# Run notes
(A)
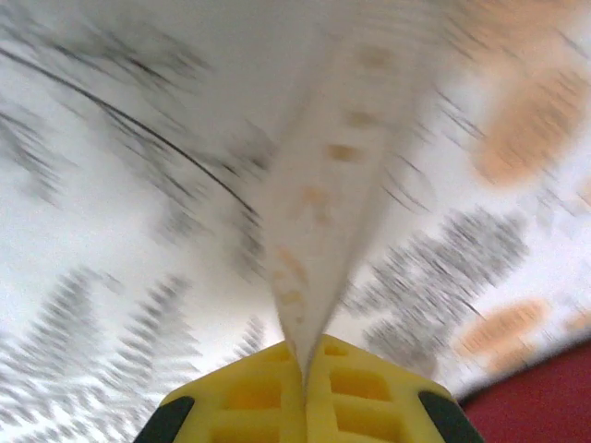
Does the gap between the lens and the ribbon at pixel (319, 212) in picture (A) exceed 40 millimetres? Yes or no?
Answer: yes
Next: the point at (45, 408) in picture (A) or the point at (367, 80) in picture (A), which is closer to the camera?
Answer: the point at (367, 80) in picture (A)
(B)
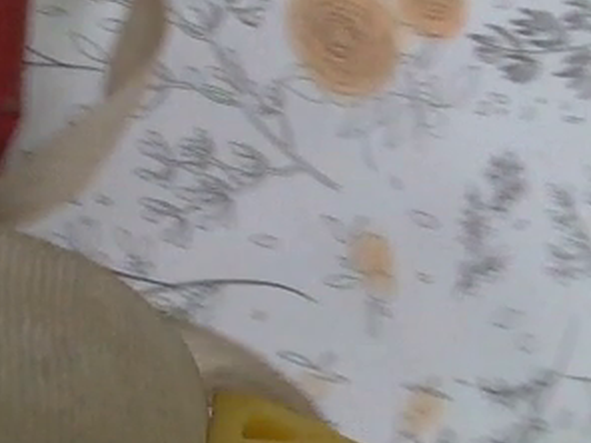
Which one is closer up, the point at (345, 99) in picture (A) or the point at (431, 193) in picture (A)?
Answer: the point at (345, 99) in picture (A)
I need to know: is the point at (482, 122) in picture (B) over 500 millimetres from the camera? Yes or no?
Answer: no
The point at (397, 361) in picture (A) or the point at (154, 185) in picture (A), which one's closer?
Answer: the point at (154, 185) in picture (A)
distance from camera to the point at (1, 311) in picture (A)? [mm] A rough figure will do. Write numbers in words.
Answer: seventy-seven millimetres
